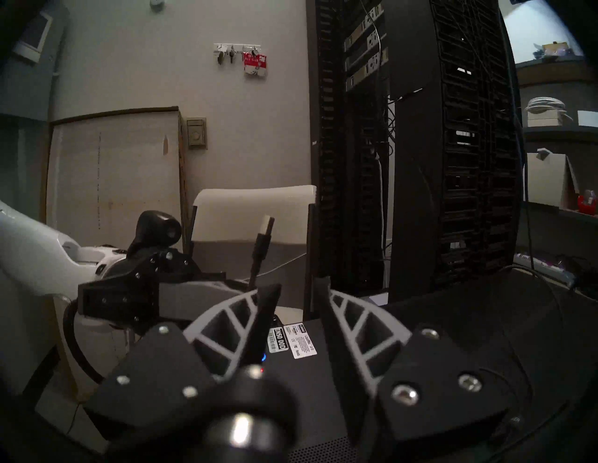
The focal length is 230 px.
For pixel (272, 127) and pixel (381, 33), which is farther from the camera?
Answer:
pixel (272, 127)
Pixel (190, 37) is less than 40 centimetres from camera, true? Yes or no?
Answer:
no
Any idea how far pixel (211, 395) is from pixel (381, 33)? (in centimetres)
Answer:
90.8 centimetres
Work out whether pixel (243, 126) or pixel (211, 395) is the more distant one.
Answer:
pixel (243, 126)
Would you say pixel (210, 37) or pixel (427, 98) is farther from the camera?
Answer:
pixel (210, 37)
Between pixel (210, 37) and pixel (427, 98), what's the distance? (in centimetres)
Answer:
103.5 centimetres
